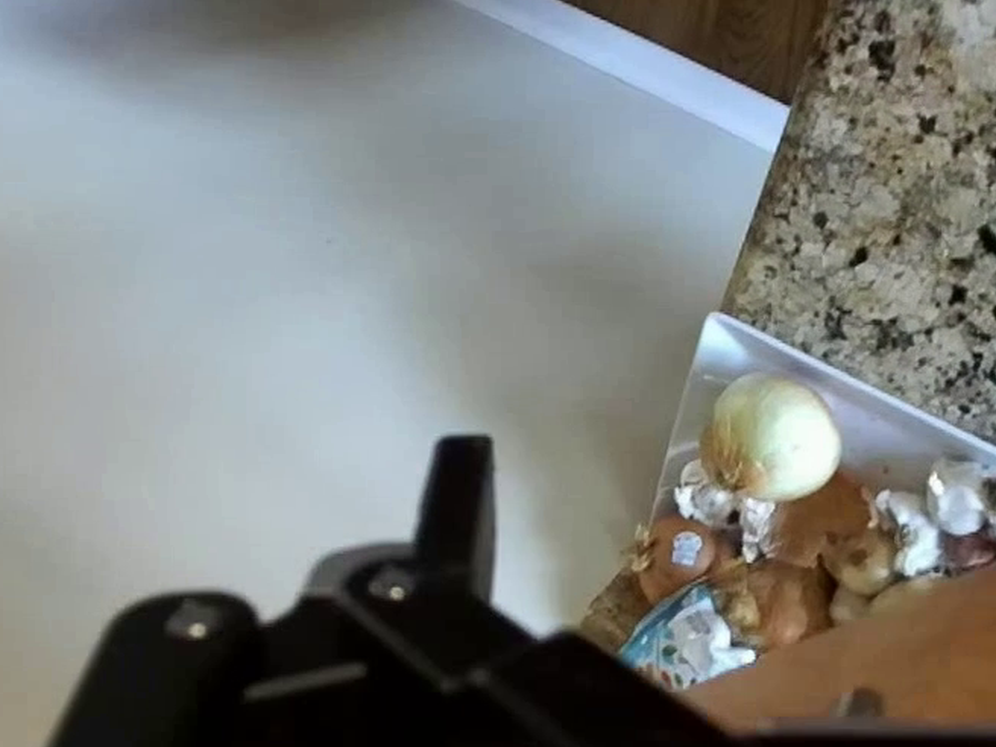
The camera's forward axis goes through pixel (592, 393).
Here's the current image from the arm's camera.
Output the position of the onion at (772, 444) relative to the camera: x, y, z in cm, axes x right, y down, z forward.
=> (12.0, 3.5, 74.9)
